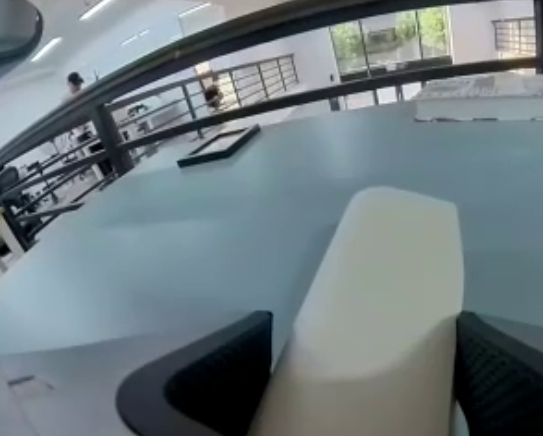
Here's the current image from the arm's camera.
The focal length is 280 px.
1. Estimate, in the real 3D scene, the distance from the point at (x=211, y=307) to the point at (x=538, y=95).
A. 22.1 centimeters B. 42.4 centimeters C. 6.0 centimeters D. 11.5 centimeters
B
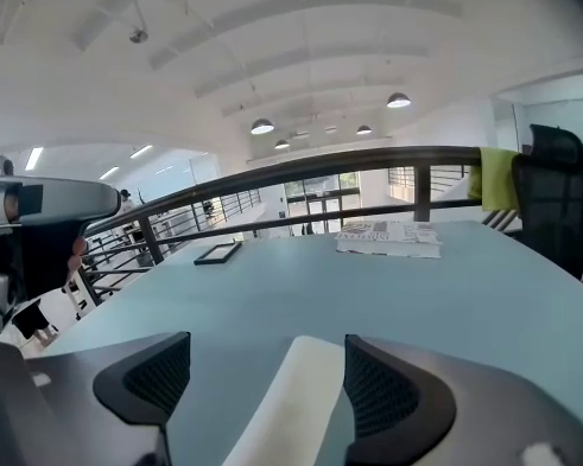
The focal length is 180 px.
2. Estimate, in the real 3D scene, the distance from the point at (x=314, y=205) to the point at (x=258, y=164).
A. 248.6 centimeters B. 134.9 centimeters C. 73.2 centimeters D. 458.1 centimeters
A
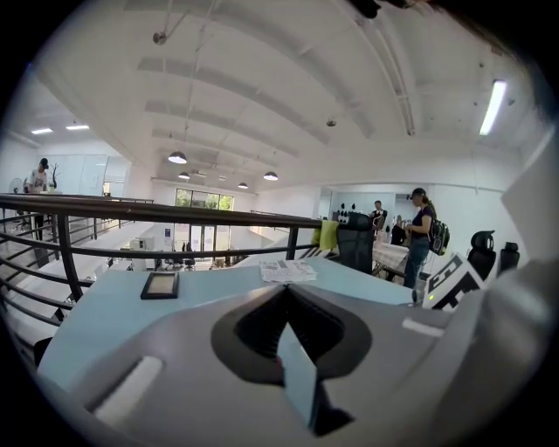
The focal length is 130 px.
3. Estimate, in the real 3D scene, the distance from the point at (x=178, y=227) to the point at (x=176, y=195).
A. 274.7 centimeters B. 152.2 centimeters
B
